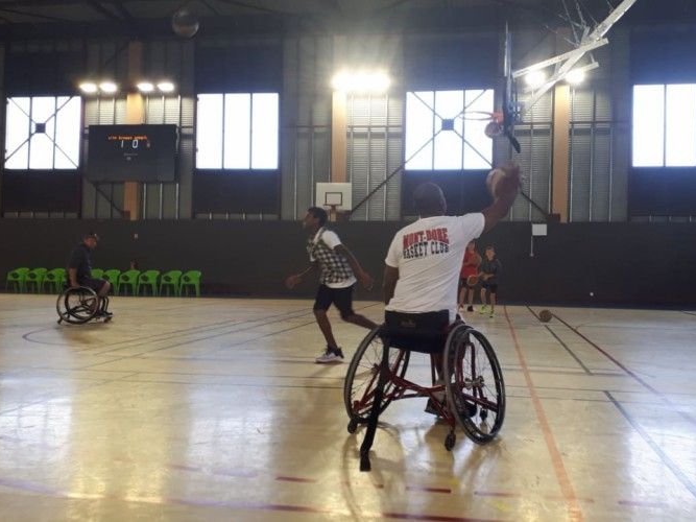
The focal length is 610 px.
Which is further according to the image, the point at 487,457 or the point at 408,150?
the point at 408,150

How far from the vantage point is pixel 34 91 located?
76.0ft

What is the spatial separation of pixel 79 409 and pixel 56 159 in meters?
21.2

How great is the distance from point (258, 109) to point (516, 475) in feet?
66.9

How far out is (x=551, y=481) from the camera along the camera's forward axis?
283 cm

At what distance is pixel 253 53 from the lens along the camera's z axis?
71.9 ft

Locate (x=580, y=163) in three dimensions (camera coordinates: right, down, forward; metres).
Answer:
(7.77, -3.26, 19.83)

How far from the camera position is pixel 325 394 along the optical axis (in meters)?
4.81

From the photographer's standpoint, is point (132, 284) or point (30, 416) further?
point (132, 284)

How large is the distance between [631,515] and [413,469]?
102cm

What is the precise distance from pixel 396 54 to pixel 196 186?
27.8 feet

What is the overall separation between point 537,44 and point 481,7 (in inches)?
89.2

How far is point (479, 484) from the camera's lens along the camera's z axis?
9.19ft

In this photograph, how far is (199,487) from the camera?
2804mm

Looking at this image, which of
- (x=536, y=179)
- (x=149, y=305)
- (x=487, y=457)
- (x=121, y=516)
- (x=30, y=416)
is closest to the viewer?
(x=121, y=516)

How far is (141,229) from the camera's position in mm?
21813

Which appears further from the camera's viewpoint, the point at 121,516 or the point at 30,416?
the point at 30,416

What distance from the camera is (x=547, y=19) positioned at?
19.6 m

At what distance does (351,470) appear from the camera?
3008mm

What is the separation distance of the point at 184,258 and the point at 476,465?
19.6m

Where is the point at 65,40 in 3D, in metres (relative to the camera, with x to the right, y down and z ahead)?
(-10.31, -8.07, 22.75)

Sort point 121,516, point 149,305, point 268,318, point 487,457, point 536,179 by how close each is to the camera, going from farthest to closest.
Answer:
point 536,179 → point 149,305 → point 268,318 → point 487,457 → point 121,516

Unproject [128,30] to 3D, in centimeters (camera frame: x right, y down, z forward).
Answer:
(-769, -810, 2179)
